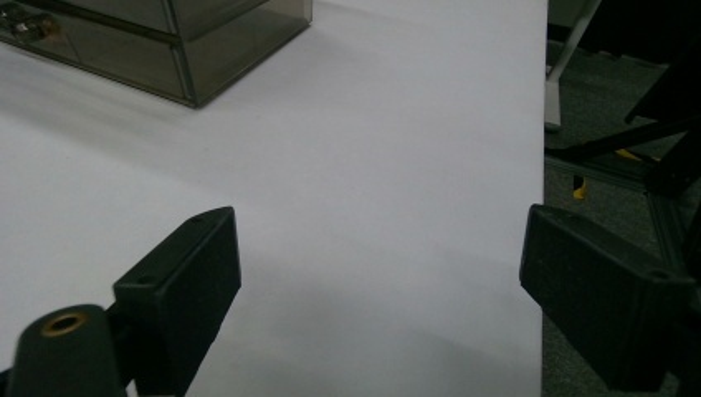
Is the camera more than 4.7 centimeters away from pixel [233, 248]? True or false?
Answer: True
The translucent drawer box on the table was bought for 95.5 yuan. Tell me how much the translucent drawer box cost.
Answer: 95.5 yuan
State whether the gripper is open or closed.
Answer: It is open
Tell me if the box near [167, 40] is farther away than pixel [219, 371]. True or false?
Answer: True
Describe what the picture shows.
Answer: The two dark jaws of an open gripper are held over a white tabletop, with a translucent drawer box at the upper left and a dark carpeted floor to the right.
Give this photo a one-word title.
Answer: Tabletop
